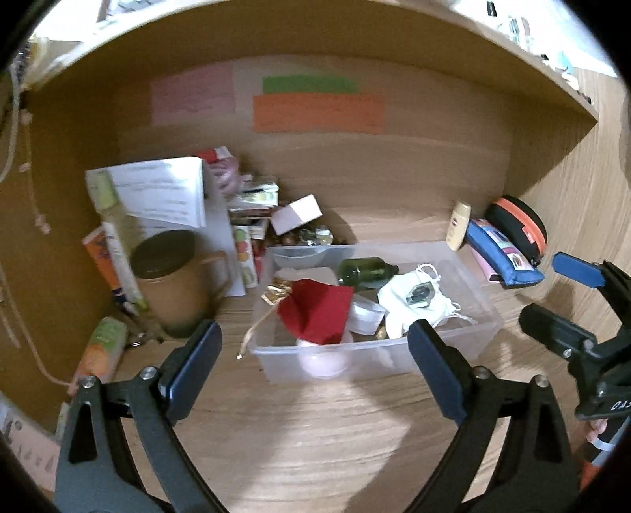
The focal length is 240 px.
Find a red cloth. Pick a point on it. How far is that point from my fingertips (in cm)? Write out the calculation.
Where the fingertips would meet: at (315, 319), depth ≈ 13.1 cm
Red cloth: at (314, 312), depth ≈ 23.8 cm
Ahead = object depth − fingertip depth = 23.8 − 13.1 = 10.7 cm
Right of the fingertips ≈ -0.1 cm
Down from the fingertips ≈ 2.2 cm
Straight-line distance = √(ahead² + right² + down²) = √(10.7² + (-0.1)² + 2.2²) = 10.9 cm
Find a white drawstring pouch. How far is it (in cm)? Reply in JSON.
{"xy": [402, 316], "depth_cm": 26.3}
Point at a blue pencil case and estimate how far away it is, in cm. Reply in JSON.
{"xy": [485, 237], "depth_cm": 37.4}
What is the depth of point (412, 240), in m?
0.471
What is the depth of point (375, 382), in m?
0.232
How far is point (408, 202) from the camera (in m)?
0.428
